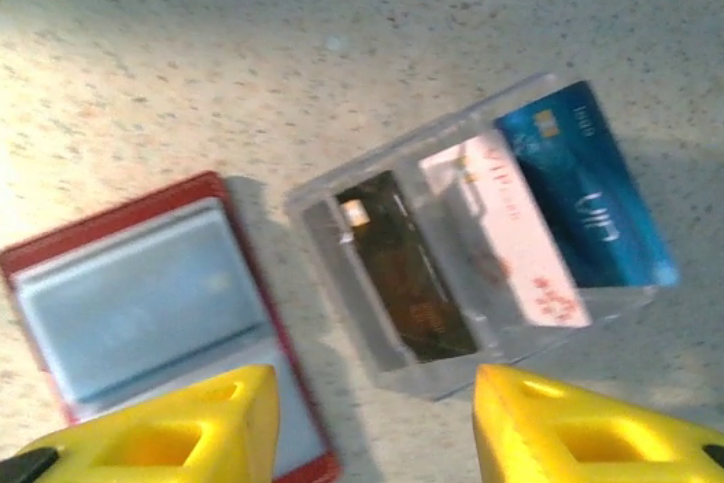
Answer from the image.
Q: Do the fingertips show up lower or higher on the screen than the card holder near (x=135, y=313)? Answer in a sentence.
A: In the picture, the fingertips appear lower than the card holder near (x=135, y=313).
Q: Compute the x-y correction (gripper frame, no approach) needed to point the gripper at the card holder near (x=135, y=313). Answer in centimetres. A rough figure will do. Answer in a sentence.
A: The sideways and vertical offset from the gripper's axis to the card holder near (x=135, y=313) is 11 centimeters to the left and 8 centimeters down.
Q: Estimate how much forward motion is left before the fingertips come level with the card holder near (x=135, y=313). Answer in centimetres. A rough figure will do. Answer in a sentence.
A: The remaining forward travel before the fingers are even with the card holder near (x=135, y=313) is 12 centimeters.
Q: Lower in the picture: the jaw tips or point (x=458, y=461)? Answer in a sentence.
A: In the picture, point (x=458, y=461) appears lower than the jaw tips.
